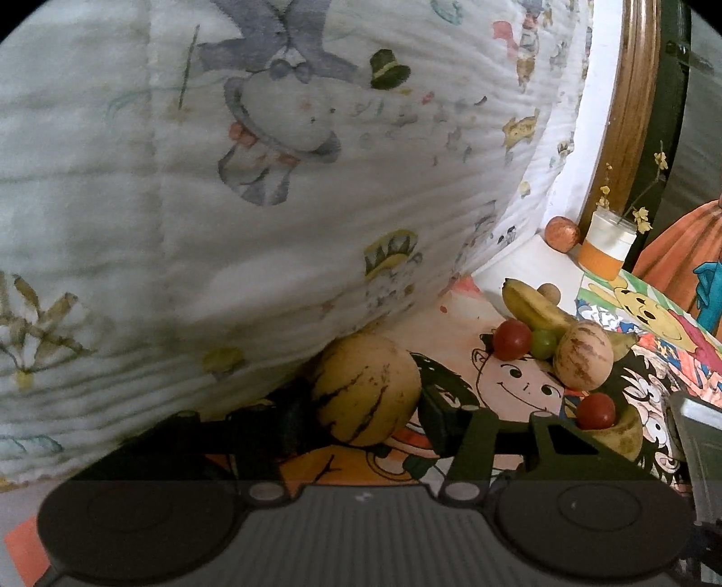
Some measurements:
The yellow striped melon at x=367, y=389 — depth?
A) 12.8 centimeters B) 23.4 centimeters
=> A
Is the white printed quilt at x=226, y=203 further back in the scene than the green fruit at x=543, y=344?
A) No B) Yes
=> A
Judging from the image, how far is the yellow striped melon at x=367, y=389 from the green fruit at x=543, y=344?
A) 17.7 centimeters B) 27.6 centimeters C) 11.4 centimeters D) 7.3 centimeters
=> A
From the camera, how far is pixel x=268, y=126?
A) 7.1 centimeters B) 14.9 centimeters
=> A
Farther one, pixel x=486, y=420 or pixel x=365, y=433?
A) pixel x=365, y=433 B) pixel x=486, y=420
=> A
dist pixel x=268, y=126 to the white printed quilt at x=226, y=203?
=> 2.2 centimeters
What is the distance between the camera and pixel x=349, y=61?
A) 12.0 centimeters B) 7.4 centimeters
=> B
